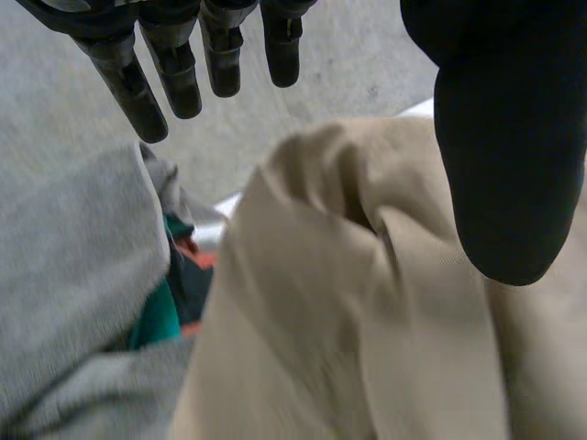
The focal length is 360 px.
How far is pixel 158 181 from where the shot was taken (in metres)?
0.38

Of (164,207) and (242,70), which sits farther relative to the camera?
(242,70)

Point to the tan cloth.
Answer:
[367,302]

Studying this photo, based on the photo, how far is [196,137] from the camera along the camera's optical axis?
70.2cm

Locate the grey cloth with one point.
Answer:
(73,275)

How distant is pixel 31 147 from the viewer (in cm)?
61.2

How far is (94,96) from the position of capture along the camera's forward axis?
2.045 ft

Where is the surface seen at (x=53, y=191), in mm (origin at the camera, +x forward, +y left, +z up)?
(362, 244, 32)

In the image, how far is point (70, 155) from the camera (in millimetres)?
636

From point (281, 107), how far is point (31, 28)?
17.08 inches

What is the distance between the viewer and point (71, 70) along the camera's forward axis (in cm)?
60.1

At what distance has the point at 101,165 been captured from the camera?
0.37m

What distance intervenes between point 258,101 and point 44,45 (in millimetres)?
365

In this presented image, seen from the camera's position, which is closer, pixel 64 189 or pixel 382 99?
pixel 64 189

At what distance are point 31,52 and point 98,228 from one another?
0.44m

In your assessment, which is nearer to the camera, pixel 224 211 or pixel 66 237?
pixel 66 237

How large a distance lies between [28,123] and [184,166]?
26.2 centimetres

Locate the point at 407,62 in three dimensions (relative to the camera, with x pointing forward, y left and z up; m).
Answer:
(0.817, -0.258, 0.367)

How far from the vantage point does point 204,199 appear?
74.2 cm
